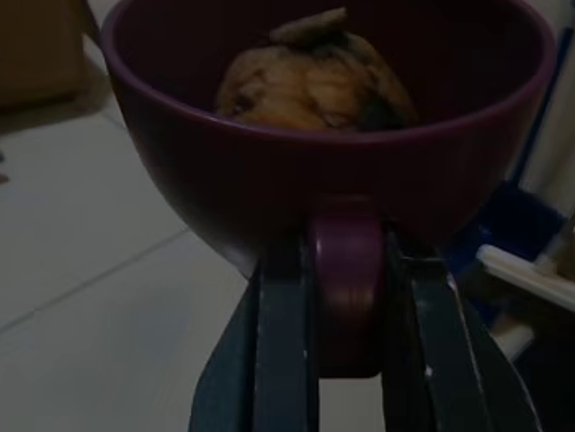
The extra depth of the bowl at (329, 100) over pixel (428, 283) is 5 cm.
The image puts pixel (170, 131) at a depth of 11 cm.
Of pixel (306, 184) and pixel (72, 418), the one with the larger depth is pixel (72, 418).
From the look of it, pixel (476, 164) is 11 cm from the camera.
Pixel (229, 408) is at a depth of 7 cm.
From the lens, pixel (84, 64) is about 140 cm away.
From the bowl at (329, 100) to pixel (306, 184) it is 4 cm.
